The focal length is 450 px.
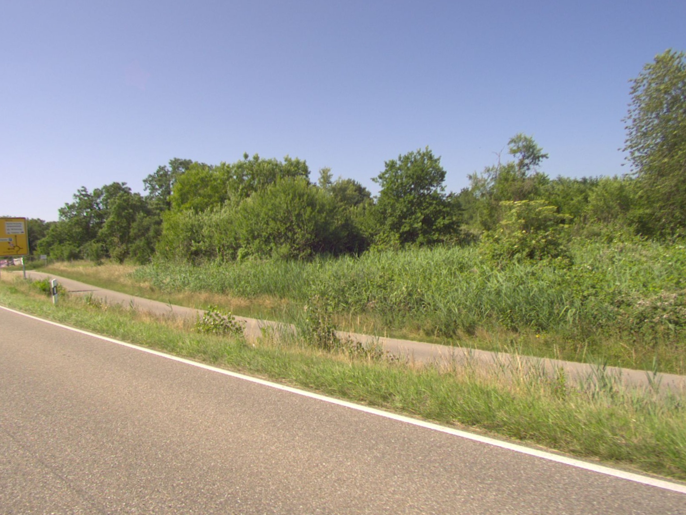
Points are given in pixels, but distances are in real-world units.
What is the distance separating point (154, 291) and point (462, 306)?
21432 millimetres

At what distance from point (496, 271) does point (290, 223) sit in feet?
44.6

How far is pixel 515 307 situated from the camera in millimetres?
13853

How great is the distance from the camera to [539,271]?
16.1 metres

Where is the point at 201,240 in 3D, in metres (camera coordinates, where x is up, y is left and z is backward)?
(1.15, 10.06, -31.04)

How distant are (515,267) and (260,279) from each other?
1166 cm

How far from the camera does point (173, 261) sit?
32.6 m

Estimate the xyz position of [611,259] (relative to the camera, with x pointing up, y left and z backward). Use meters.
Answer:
(-0.09, -11.01, -19.42)

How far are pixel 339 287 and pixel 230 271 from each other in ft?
31.2

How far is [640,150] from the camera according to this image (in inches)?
1329

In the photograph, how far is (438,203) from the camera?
102 feet

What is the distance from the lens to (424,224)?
31.4 meters

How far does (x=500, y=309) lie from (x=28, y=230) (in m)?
38.2

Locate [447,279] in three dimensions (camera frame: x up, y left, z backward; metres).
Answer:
(-0.93, -4.49, -19.79)

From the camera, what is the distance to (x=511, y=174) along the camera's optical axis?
3200 cm

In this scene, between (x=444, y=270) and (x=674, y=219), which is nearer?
(x=444, y=270)

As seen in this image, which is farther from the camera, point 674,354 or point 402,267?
point 402,267

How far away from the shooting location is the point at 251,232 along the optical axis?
88.8 ft

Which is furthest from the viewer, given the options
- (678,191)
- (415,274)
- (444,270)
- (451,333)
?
(678,191)

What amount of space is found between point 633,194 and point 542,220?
1769 centimetres

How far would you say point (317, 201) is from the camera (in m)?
27.6

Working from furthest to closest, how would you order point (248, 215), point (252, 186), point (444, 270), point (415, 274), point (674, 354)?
point (252, 186) → point (248, 215) → point (415, 274) → point (444, 270) → point (674, 354)
